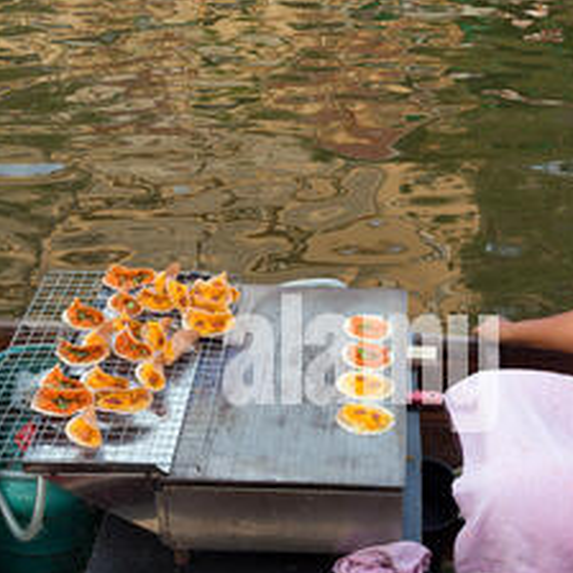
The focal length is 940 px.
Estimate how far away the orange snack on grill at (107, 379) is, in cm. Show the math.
Opposite edges: (82, 382), (126, 377)
Actual size ≈ 15.9 cm
Size in the image = sqrt((126 - 82)^2 + (382 - 377)^2) = 44 px
Distance = focal length * actual size / size in the image = 940 * 15.9 / 44 = 339.7 cm
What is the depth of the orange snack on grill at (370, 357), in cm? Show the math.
Opposite edges: (344, 354), (391, 357)
Actual size ≈ 18.0 cm
Size in the image = sqrt((391 - 344)^2 + (357 - 354)^2) = 47 px
Distance = focal length * actual size / size in the image = 940 * 18.0 / 47 = 360.0 cm
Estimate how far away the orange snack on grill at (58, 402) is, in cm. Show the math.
Opposite edges: (31, 402), (91, 403)
Actual size ≈ 20.7 cm
Size in the image = sqrt((91 - 31)^2 + (403 - 402)^2) = 60 px
Distance = focal length * actual size / size in the image = 940 * 20.7 / 60 = 324.3 cm
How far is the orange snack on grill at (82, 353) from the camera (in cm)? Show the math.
Opposite edges: (56, 349), (108, 355)
Actual size ≈ 20.2 cm
Size in the image = sqrt((108 - 56)^2 + (355 - 349)^2) = 52 px
Distance = focal length * actual size / size in the image = 940 * 20.2 / 52 = 365.2 cm
